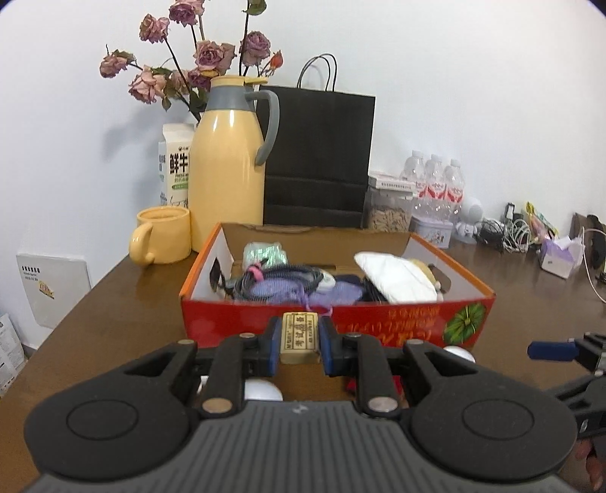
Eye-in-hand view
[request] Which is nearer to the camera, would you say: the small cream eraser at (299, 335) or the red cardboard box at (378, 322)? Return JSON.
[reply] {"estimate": "small cream eraser"}
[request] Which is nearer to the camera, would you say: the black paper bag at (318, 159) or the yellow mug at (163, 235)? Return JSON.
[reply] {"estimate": "yellow mug"}
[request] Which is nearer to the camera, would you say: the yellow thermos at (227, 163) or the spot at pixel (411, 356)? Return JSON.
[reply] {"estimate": "spot at pixel (411, 356)"}
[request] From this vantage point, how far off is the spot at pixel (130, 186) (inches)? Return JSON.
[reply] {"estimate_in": 26.3}
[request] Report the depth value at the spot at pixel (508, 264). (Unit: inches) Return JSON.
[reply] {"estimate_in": 23.2}
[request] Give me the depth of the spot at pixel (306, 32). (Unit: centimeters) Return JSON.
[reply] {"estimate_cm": 55.8}
